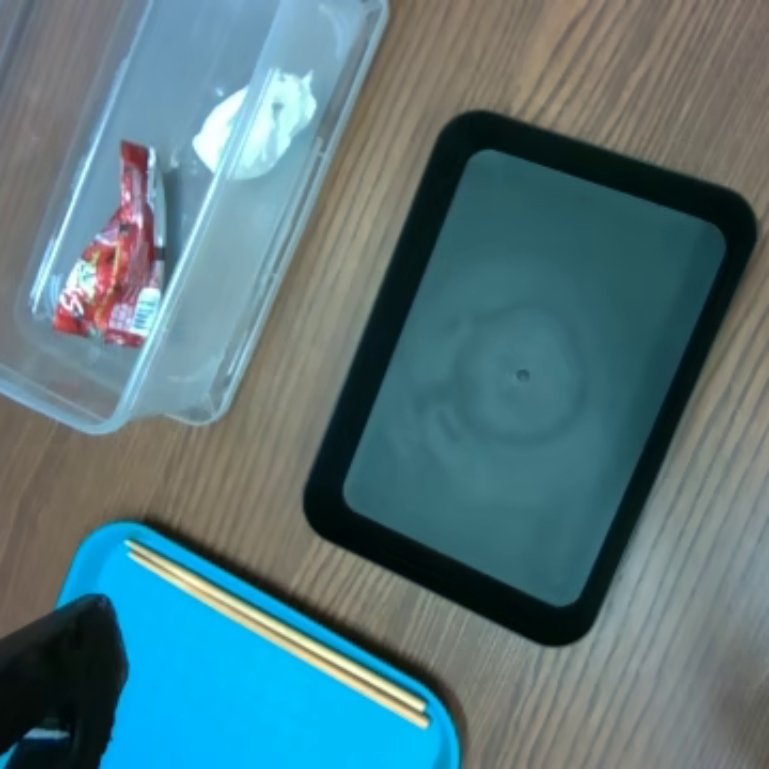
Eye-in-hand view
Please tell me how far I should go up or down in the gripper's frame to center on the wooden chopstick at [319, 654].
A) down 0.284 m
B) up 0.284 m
A) down 0.284 m
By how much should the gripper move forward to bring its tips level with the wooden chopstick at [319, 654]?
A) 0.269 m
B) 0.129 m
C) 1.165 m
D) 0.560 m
A) 0.269 m
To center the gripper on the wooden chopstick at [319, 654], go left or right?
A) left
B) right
A) left
